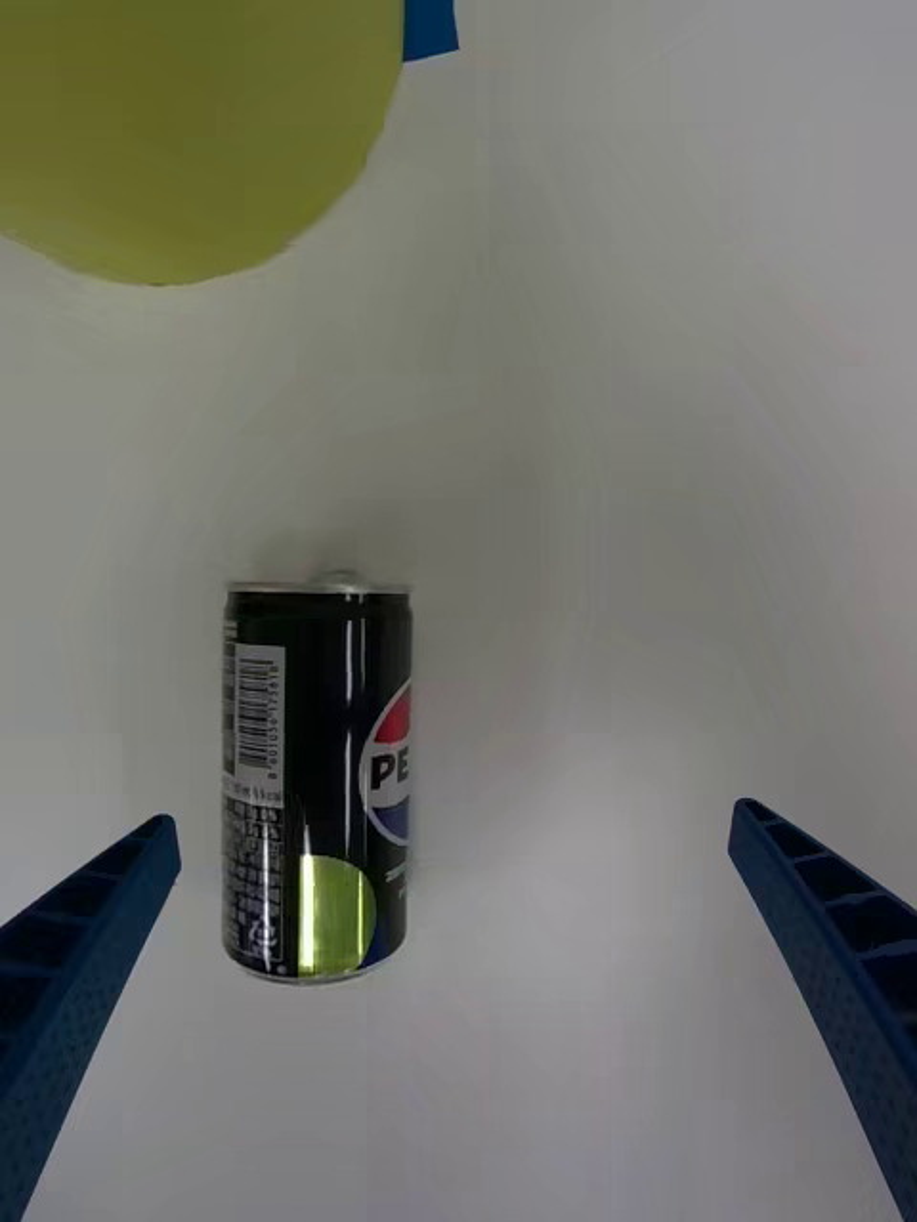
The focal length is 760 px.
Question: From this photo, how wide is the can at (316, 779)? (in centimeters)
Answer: My estimate is 5.0 cm.

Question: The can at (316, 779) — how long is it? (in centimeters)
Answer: It measures roughly 10.2 cm.

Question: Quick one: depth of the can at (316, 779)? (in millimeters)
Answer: Roughly 189 mm from the viewpoint.

